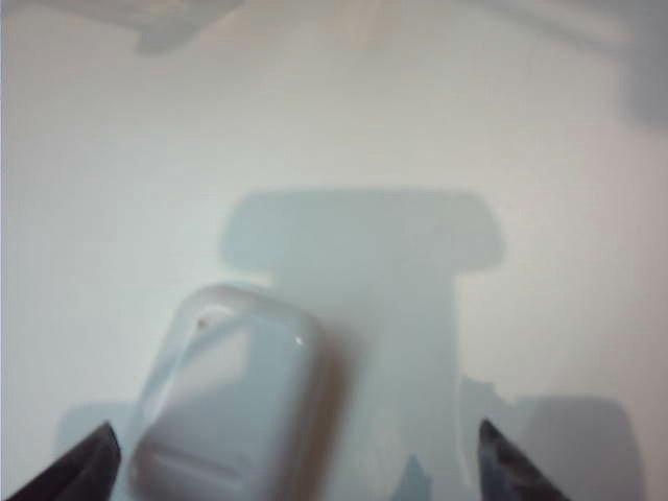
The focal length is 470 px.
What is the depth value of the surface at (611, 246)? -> about 142 mm
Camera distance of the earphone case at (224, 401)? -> about 111 mm
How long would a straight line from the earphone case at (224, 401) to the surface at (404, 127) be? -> about 99 mm
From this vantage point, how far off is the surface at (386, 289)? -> about 139 mm
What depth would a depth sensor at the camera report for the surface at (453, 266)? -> about 141 mm
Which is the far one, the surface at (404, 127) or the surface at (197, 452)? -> the surface at (404, 127)
